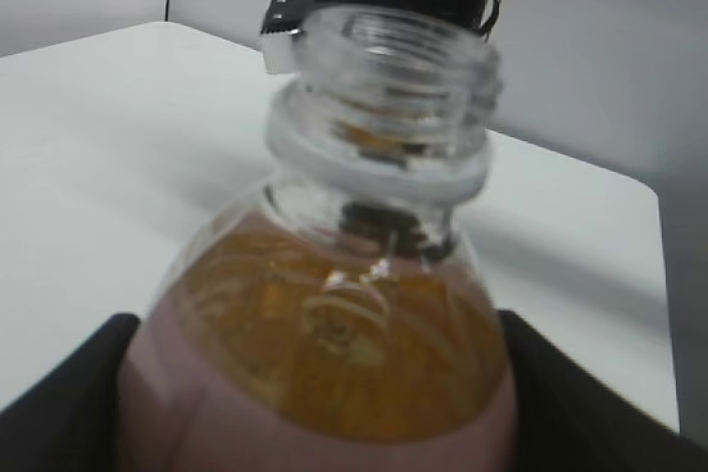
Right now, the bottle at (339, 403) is 1.6 inches from the gripper tips.
